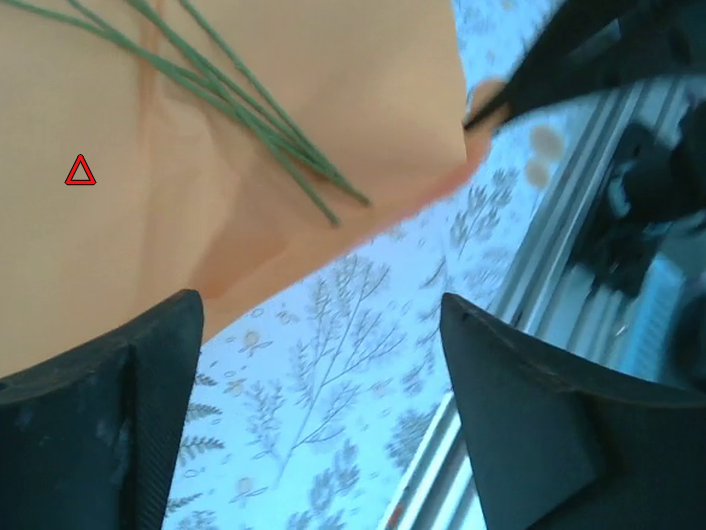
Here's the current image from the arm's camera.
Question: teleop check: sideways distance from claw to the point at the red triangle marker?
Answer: 16.1cm left

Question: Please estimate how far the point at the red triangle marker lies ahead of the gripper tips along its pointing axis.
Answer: 15.6cm

